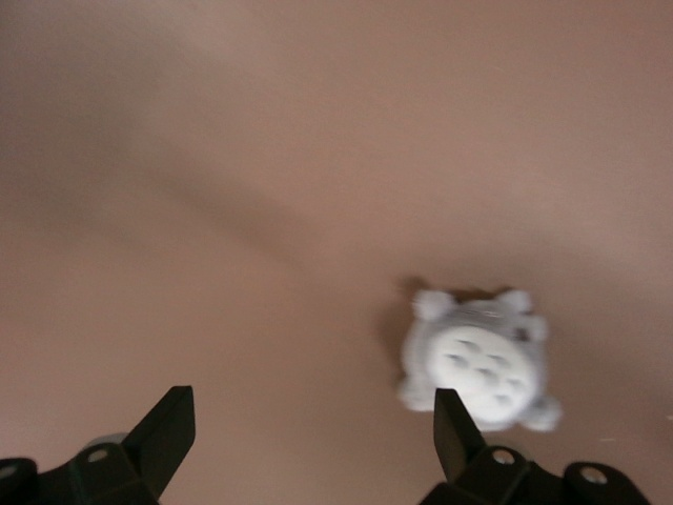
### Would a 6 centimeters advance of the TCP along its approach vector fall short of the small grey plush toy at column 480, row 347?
Yes.

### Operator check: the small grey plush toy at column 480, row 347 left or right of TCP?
Right.

